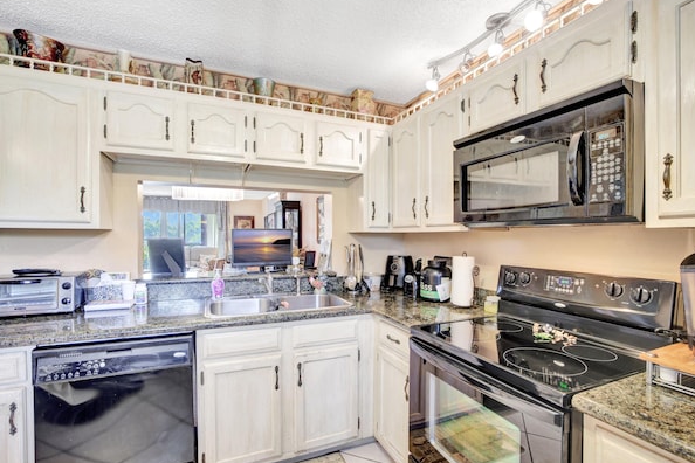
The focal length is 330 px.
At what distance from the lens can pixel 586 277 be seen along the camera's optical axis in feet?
4.78

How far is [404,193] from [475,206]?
0.69 m

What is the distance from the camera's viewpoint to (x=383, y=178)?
8.12 ft

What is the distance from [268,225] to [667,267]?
200 inches

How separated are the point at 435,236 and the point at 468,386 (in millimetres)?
1436

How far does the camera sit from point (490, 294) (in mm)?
2051

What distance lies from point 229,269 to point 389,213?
1549mm

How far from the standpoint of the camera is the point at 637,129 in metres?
1.05

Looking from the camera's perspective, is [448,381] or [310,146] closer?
[448,381]

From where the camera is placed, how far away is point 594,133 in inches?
44.9

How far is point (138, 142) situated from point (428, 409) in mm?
2054

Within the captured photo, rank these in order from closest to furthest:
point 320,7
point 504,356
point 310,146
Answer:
point 504,356
point 320,7
point 310,146

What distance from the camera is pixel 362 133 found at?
2.43 metres

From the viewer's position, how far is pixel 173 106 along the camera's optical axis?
1.96 metres

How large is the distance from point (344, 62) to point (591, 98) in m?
1.54

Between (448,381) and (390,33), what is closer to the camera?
(448,381)

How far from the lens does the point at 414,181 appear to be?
2202mm

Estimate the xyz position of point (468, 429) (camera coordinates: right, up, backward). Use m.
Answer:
(0.47, -0.77, -1.28)

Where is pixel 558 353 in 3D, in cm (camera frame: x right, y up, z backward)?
(79, -46, -123)

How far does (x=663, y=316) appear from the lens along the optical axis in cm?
118

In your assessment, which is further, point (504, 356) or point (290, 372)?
point (290, 372)

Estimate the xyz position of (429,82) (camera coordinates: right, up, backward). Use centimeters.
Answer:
(48, 86, -191)

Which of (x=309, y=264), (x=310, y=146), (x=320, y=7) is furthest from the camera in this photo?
(x=309, y=264)
